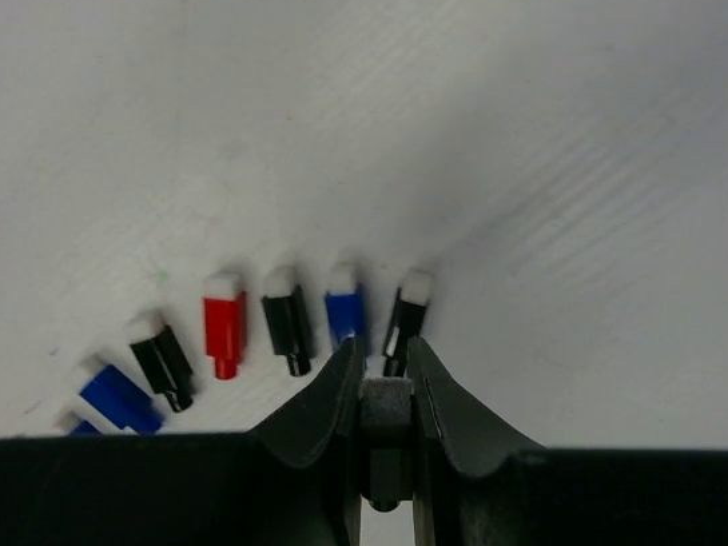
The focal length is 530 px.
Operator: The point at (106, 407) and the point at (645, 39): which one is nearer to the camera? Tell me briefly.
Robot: The point at (645, 39) is nearer the lens.
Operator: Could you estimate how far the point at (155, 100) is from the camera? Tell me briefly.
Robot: Estimated at 18.5 cm.
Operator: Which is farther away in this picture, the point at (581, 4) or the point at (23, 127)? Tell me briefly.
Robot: The farther one is the point at (23, 127).
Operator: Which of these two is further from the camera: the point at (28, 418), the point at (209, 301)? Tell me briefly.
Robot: The point at (28, 418) is deeper.
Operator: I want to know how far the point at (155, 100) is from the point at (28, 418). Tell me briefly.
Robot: My estimate is 15.3 cm.
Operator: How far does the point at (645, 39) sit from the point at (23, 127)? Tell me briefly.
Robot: Close to 21.6 cm.
